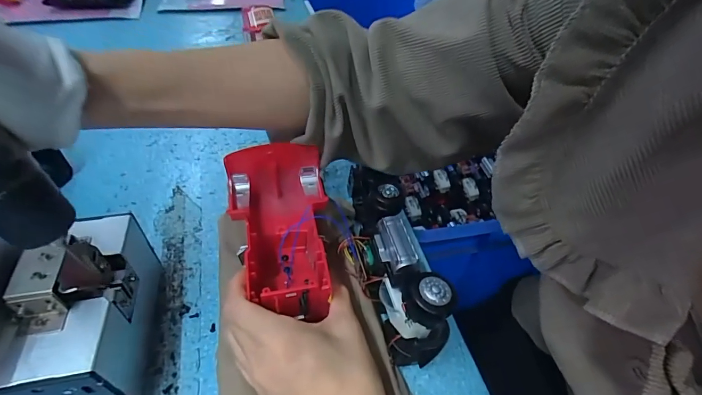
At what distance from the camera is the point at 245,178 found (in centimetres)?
30.1

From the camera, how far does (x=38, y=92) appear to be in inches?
6.30

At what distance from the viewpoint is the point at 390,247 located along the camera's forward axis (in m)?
0.297

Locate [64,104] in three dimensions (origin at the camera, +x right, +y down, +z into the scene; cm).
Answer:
(-13.2, -4.3, 17.0)

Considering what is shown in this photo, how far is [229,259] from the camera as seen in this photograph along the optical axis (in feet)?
1.076

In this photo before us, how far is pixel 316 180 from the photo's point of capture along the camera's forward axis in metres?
0.309

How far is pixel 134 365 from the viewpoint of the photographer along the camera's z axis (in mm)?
282

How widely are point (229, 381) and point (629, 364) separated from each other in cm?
25.9

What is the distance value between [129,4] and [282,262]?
2.536ft

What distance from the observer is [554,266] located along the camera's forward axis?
0.748 ft

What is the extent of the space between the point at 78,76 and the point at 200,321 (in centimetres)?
21.6

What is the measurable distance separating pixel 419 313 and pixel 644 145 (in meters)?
0.166

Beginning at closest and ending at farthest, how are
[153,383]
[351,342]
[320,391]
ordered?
[320,391] < [351,342] < [153,383]

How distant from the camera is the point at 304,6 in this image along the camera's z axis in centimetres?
87.1

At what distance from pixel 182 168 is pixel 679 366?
45.8 centimetres

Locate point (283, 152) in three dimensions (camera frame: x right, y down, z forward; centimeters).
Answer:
(-5.4, -3.6, 29.3)

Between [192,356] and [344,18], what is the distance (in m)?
0.290

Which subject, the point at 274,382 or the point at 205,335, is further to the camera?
the point at 205,335

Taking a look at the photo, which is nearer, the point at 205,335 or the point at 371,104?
the point at 371,104

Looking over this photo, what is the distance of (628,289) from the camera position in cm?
17.3

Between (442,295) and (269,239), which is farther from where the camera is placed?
(269,239)

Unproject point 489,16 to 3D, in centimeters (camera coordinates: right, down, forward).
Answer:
(8.0, -10.5, 21.3)

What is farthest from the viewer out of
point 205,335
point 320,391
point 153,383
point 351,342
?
point 205,335
